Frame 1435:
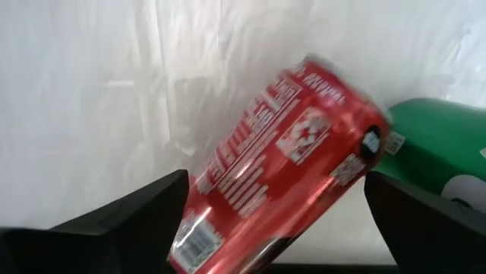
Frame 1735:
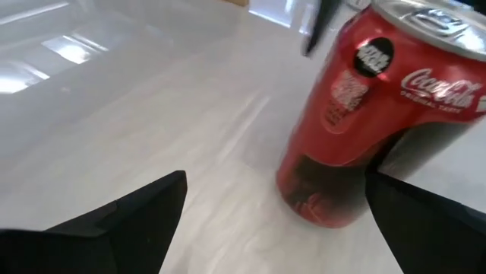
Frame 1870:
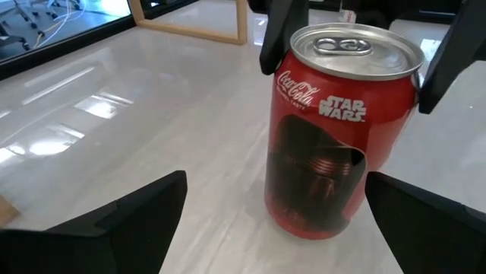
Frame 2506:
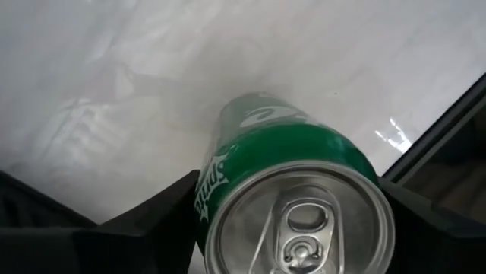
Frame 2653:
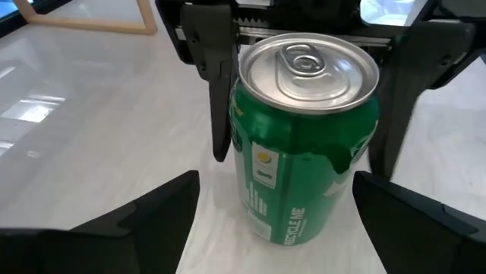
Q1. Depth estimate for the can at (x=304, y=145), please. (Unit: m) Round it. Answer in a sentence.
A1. It's 0.09 metres away.

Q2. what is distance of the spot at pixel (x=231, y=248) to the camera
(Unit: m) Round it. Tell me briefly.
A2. Roughly 0.18 metres.

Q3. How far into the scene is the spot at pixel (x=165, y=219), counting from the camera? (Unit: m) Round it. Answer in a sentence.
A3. Its depth is about 0.07 metres.

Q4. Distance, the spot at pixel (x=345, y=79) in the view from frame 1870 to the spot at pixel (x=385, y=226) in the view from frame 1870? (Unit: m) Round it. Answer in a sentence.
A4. It's about 0.06 metres.

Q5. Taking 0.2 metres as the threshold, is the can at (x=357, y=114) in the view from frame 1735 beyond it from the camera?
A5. no

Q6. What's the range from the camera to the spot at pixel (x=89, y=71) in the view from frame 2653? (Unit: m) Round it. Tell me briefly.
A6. 0.33 metres.

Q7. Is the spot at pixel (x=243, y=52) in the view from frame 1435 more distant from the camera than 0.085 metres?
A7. yes

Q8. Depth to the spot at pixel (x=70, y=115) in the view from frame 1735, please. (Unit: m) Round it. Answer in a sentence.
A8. Its depth is about 0.19 metres.

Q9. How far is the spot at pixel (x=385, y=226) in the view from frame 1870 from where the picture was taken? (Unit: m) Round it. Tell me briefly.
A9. About 0.09 metres from the camera.

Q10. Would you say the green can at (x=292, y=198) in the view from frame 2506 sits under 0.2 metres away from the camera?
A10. yes

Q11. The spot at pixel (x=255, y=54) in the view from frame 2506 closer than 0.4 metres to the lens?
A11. yes

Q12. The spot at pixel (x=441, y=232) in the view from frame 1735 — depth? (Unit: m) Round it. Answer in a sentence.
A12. The spot at pixel (x=441, y=232) in the view from frame 1735 sits about 0.07 metres away.

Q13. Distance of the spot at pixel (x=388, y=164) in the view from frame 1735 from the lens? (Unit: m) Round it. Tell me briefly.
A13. About 0.11 metres.

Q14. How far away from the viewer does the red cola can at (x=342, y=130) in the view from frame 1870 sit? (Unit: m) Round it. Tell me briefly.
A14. About 0.10 metres from the camera.

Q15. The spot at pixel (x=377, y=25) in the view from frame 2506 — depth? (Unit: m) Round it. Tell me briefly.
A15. Roughly 0.18 metres from the viewpoint.

